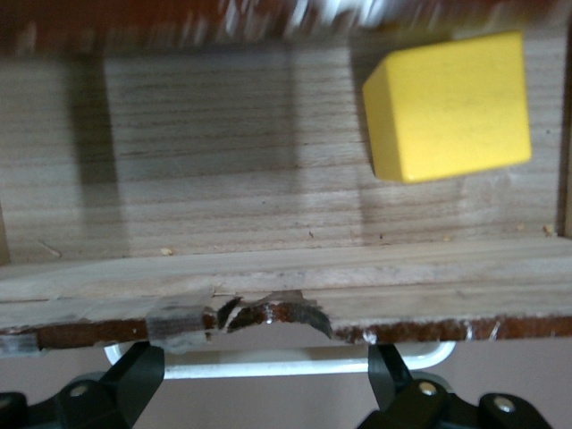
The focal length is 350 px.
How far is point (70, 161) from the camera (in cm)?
19.3
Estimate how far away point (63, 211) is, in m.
0.20
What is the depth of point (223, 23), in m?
0.12
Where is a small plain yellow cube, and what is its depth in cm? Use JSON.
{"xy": [448, 113], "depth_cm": 15.0}
